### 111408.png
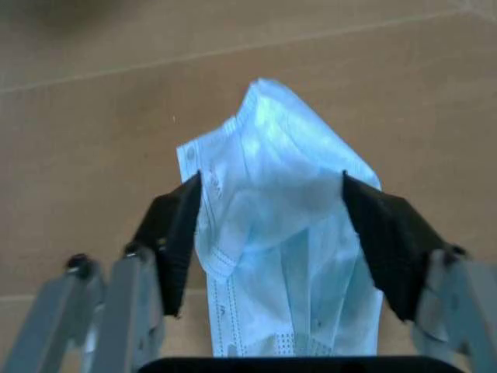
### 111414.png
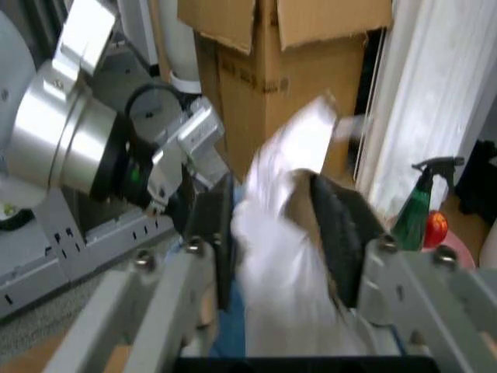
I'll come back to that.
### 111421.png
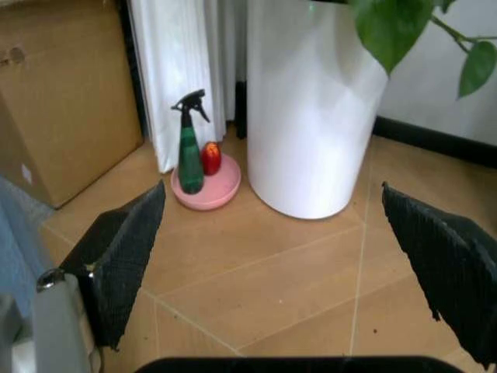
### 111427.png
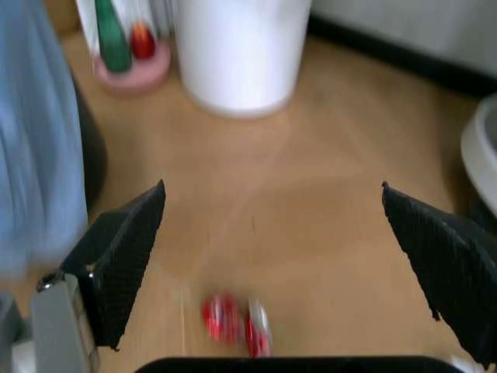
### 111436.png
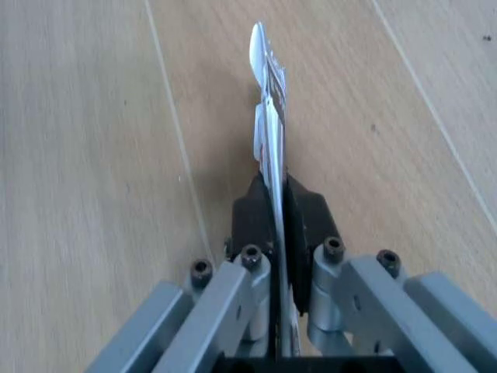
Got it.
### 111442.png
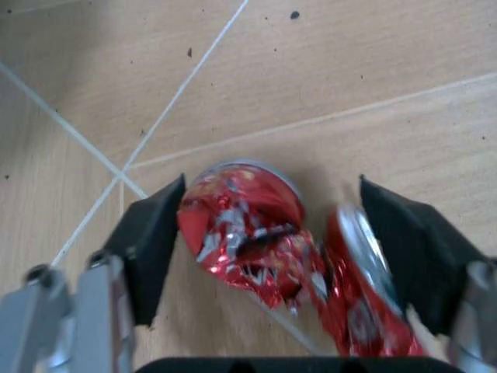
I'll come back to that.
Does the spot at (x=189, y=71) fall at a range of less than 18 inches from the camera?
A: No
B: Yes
B: Yes
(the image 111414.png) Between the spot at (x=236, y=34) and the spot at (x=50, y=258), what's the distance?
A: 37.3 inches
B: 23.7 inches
B: 23.7 inches
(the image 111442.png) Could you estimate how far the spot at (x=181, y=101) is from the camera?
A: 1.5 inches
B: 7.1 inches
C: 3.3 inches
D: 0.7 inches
B: 7.1 inches
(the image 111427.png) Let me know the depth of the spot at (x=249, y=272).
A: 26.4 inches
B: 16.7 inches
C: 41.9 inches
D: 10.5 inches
B: 16.7 inches
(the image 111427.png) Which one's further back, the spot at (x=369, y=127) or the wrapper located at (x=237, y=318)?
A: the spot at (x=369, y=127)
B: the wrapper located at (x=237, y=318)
A: the spot at (x=369, y=127)
